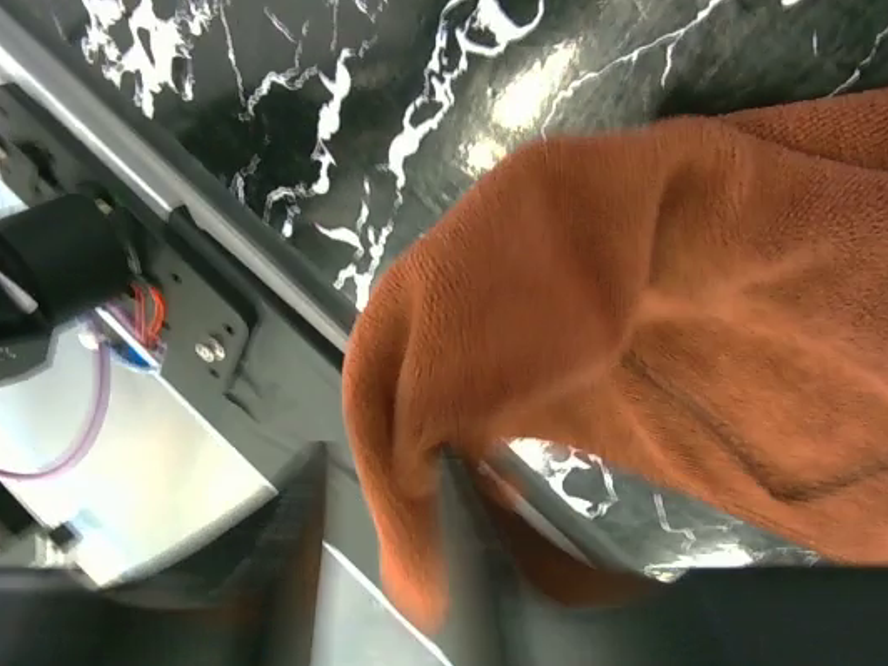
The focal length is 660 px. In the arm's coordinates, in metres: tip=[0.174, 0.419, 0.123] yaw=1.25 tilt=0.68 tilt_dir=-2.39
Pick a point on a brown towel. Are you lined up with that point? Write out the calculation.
Brown towel: pixel (676, 299)
Going straight down, the gripper lands at: (381, 459)
Offset right in the picture ~ 0.037 m
Offset up in the picture ~ 0.015 m
Picture right, in the arm's axes = (cos(yaw), sin(yaw)) = (cos(1.25), sin(1.25)) = (0.315, 0.949)
Picture up, in the arm's axes = (-sin(yaw), cos(yaw)) = (-0.949, 0.315)
Move = offset right * picture right + offset up * picture up = 0.037 * (0.315, 0.949) + 0.015 * (-0.949, 0.315) = (-0.003, 0.040) m
Target = tip + move = (0.174, 0.419) + (-0.003, 0.040) = (0.171, 0.459) m
Length of the move = sqrt((-0.003)**2 + 0.040**2) = 0.040 m
Lined up (within 0.02 m)? 0.040 >= 0.02, so no
